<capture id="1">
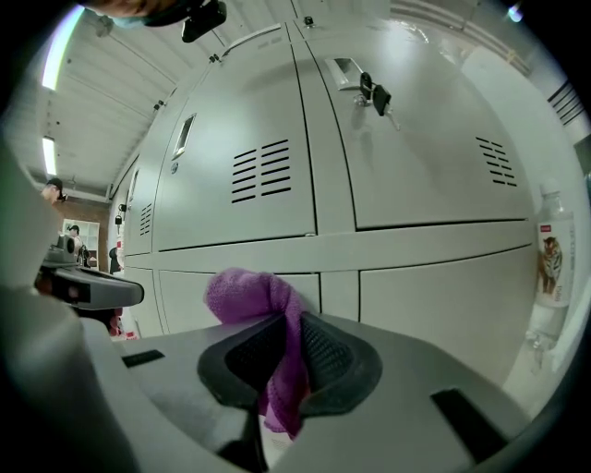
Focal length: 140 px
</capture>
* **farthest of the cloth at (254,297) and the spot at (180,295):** the spot at (180,295)
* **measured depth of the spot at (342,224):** 10.3 cm
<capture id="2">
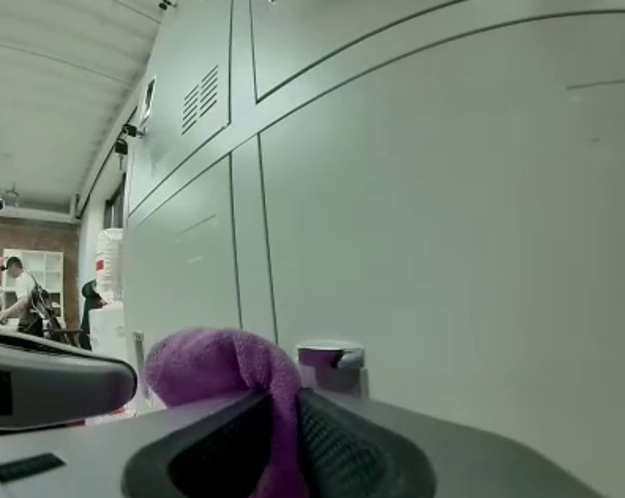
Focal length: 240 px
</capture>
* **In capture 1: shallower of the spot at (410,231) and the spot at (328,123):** the spot at (410,231)
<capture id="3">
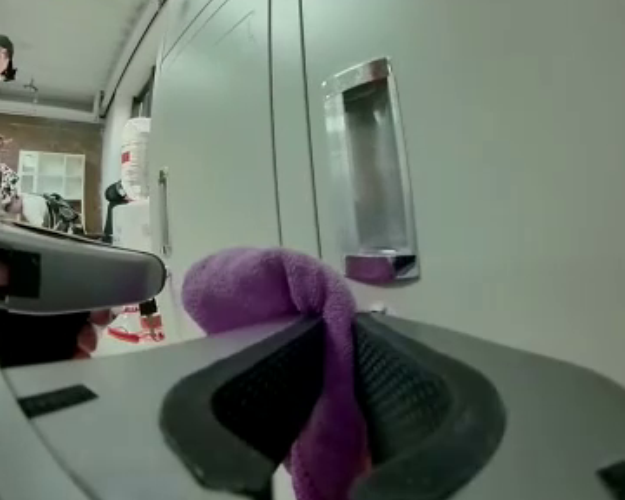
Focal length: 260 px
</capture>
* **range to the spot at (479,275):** 9.1 cm
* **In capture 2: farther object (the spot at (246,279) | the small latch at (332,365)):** the spot at (246,279)
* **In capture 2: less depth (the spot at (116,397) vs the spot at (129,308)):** the spot at (116,397)
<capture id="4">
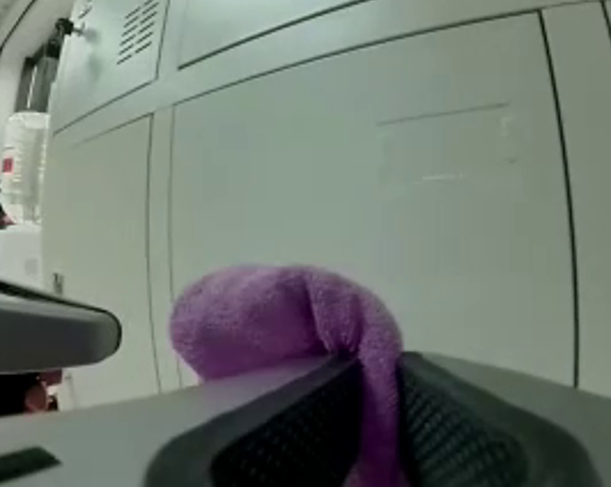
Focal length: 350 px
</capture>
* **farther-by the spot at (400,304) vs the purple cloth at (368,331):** 5.3 cm
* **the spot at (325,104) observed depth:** 17.9 cm
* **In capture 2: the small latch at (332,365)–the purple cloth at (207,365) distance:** 6.1 cm
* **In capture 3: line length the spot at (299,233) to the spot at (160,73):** 35.0 cm
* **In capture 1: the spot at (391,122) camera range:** 9.2 cm
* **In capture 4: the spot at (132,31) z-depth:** 30.6 cm
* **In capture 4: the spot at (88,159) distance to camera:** 34.9 cm
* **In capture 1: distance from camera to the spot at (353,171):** 10.2 cm
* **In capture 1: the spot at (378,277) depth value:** 9.3 cm
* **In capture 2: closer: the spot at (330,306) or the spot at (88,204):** the spot at (330,306)
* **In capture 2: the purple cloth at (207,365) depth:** 9.8 cm
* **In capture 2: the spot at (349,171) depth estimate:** 11.8 cm
